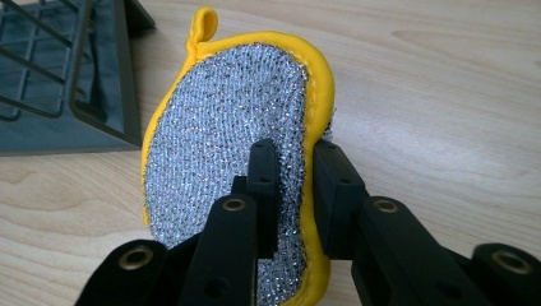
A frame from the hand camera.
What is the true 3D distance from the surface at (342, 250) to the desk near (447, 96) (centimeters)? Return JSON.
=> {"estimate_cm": 12}
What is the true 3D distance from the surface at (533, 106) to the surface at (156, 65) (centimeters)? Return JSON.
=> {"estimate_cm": 22}
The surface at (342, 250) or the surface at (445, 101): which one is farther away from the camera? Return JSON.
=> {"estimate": "surface at (445, 101)"}
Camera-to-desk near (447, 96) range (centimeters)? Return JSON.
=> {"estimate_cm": 15}
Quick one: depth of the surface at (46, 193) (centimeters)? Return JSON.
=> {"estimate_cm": 19}
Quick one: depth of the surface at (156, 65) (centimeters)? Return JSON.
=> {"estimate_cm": 19}
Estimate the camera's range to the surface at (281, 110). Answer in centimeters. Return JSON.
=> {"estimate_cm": 10}
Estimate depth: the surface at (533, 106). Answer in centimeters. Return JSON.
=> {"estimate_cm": 14}
